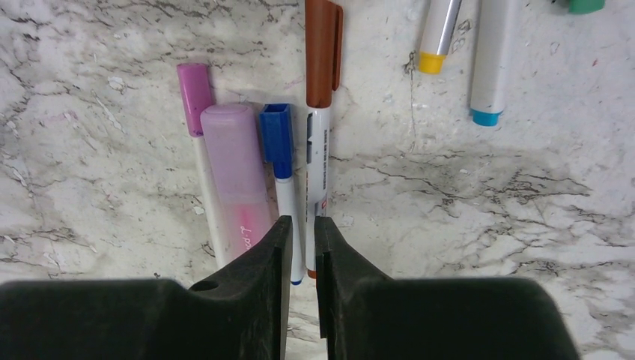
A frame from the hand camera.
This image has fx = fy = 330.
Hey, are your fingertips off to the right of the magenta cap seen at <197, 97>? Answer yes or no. yes
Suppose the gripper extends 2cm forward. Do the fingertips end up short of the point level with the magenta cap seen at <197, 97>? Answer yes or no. yes
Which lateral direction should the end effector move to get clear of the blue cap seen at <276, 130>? right
